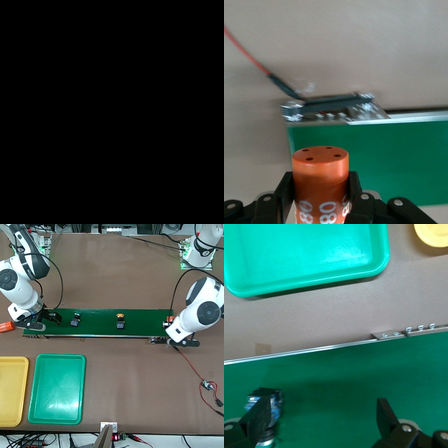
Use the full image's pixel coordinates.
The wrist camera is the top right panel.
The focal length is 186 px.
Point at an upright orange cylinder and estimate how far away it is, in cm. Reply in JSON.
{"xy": [320, 186], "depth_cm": 12.4}
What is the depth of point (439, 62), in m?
0.28
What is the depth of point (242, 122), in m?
0.30
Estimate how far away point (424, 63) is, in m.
0.28
